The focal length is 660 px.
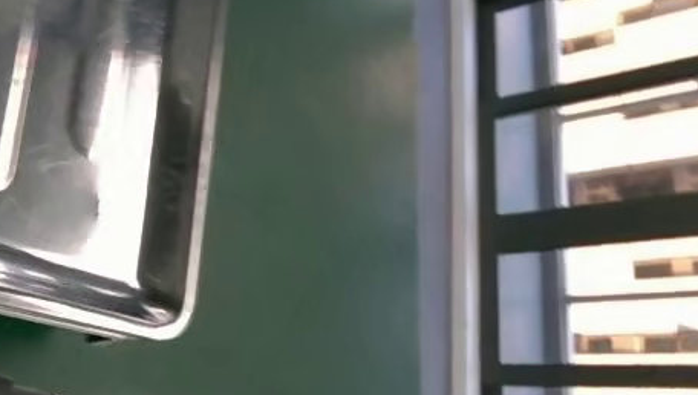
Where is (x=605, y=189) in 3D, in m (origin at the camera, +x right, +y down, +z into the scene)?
(1.135, -0.027, 3.128)

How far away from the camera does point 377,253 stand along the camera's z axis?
0.648m

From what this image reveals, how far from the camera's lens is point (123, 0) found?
0.290 m

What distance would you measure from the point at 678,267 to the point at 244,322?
283.6 cm

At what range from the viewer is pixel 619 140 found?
317.1 centimetres

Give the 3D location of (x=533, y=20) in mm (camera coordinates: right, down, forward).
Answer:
(895, -862, 3505)

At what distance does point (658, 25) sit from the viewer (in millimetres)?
3216

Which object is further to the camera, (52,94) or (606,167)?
(606,167)

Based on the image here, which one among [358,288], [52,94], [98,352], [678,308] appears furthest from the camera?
[678,308]

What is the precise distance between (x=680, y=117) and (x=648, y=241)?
587 mm

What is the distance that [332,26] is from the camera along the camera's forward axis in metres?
0.625

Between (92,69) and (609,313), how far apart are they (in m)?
3.016

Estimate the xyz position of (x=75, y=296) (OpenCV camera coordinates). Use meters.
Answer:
(-0.103, 0.037, 0.237)

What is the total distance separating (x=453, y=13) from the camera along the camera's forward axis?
327.3 centimetres

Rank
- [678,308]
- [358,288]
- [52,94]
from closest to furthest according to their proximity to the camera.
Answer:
[52,94] → [358,288] → [678,308]

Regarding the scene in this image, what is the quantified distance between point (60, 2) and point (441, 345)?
2721mm

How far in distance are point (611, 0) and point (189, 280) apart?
11.348 ft

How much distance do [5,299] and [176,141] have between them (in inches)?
4.38

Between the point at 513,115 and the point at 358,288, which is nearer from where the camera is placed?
the point at 358,288

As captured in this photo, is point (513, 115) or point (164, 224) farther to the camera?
point (513, 115)

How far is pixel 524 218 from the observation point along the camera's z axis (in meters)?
3.142

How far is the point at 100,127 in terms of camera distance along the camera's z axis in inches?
10.55

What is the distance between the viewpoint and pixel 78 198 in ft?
0.831
